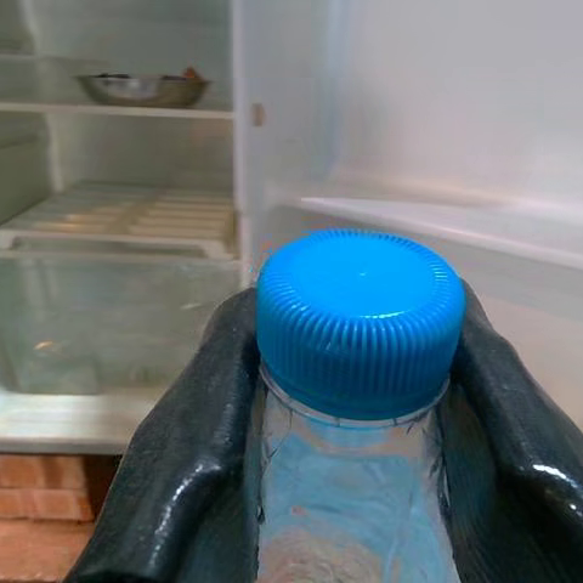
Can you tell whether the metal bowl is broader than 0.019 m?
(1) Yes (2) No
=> (1)
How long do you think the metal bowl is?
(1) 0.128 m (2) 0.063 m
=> (1)
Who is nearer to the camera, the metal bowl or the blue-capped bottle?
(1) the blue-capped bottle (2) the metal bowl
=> (1)
